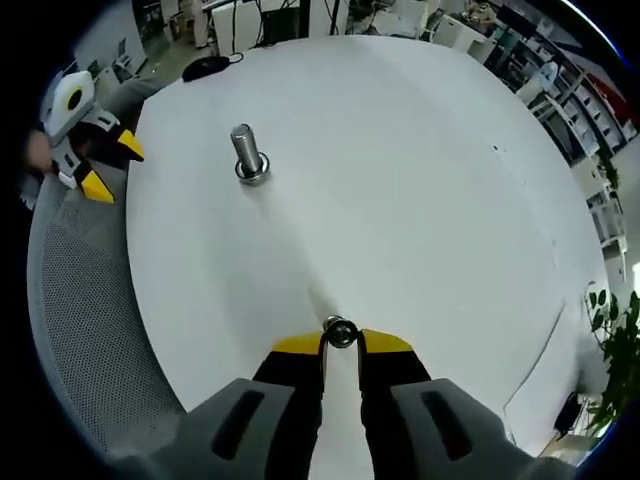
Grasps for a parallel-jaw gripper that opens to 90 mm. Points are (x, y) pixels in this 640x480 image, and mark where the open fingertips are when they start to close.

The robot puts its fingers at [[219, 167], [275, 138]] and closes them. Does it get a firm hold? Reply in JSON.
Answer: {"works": true}

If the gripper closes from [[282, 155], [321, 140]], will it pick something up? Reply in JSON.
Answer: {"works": false, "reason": "misses"}

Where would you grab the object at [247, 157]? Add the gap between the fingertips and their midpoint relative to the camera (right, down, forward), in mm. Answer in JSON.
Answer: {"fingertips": [[228, 162], [268, 145]], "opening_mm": 42, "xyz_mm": [-81, -81, 177]}

